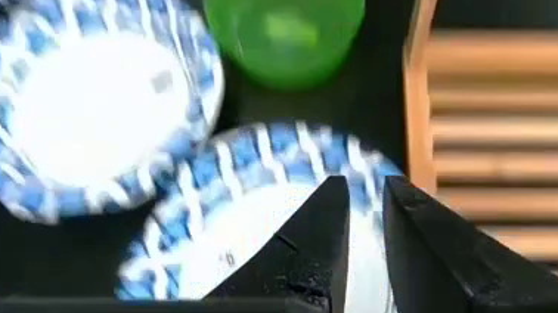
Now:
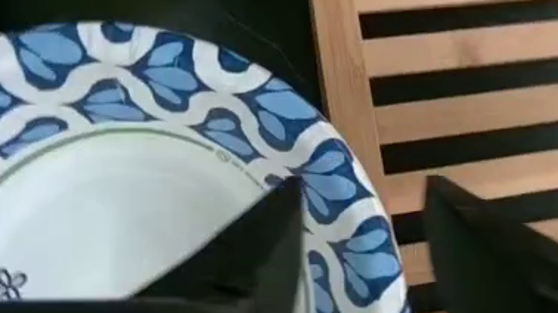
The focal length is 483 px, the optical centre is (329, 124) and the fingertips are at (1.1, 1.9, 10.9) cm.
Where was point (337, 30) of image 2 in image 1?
[420, 146]
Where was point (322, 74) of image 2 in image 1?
[409, 169]
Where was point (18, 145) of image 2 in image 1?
[251, 180]
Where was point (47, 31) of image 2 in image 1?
[284, 123]
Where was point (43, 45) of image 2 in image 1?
[279, 129]
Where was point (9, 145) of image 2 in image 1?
[247, 179]
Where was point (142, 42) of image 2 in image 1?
[324, 133]
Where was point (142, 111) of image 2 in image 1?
[315, 167]
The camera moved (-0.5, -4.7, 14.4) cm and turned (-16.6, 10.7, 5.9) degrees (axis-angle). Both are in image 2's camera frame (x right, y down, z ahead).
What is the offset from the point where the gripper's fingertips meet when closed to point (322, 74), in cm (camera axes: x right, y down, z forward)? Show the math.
In image 1: (409, 169)
Lens distortion: small
Corrected for the turn = (409, 169) rotated by (16.6, -10.7, -5.9) degrees = (315, 24)
Parallax in y = 24 - 74 = -50 px
Pixels from centre = 24 - 124 = -100 px
Depth = (focal length × move down - pixels from centre × move ahead) / parallax = (483 × (-4.7) - (-100) × 14.4) / (-50) = (-2270.1 - (-1440)) / (-50) = -830.1 / (-50) = 16.6 cm
Right of the camera = (x - centre x) × depth / focal length = (322 - 329) × 16.6 / 483 = -0.2 cm
Down from the camera = (y - centre y) × depth / focal length = (74 - 124) × 16.6 / 483 = -1.7 cm
From the fingertips = (right, down, depth) - fingertips = (-0.2, -1.7, 16.6) - (1.1, 1.9, 10.9) = (-1.3, -3.6, 5.7) cm
Would the fingertips close on that exact spot? no
